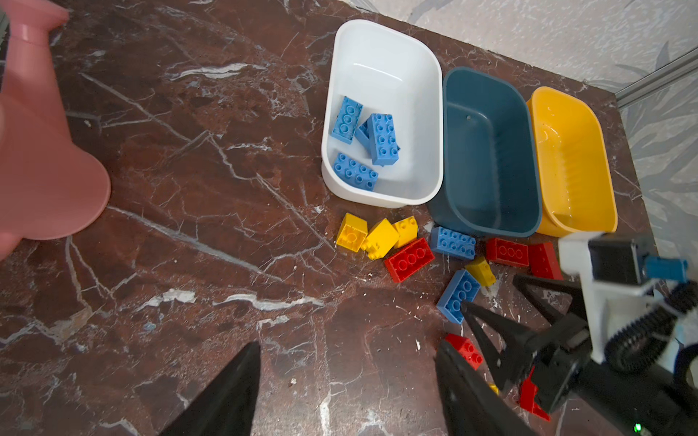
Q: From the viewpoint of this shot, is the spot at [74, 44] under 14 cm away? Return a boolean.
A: False
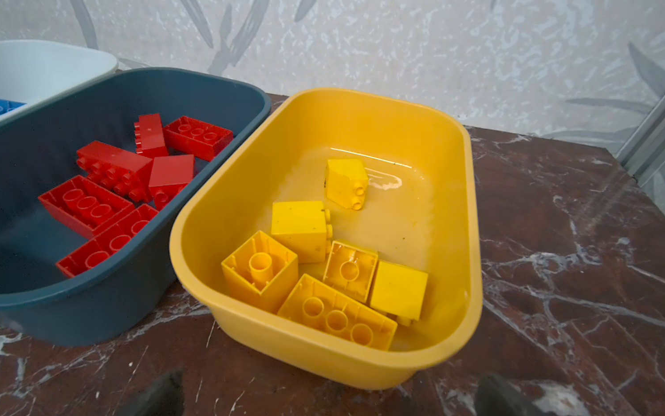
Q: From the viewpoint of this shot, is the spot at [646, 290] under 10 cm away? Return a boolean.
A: False
